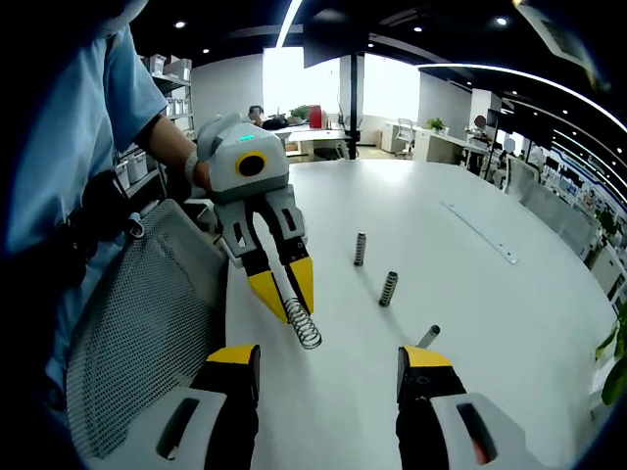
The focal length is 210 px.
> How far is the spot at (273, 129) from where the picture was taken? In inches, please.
Around 102.7 in.
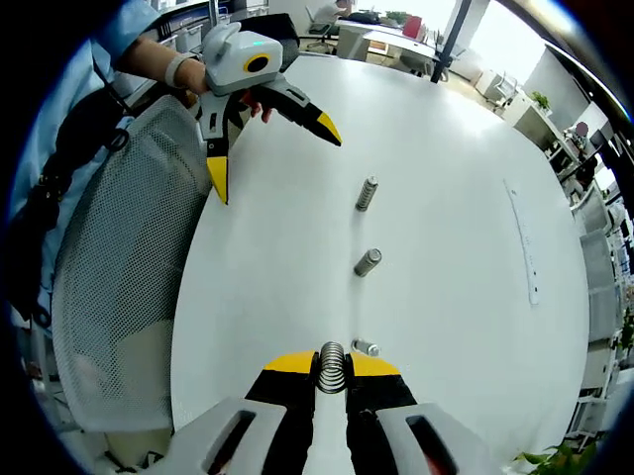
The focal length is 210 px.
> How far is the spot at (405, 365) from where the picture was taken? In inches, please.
Around 8.4 in.
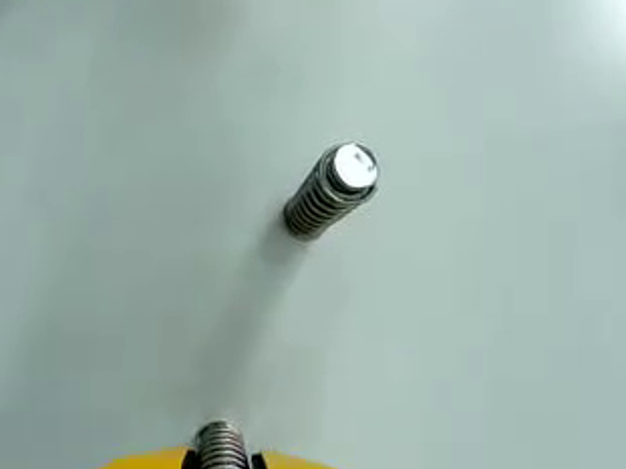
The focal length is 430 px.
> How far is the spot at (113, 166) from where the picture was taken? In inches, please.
Around 5.7 in.
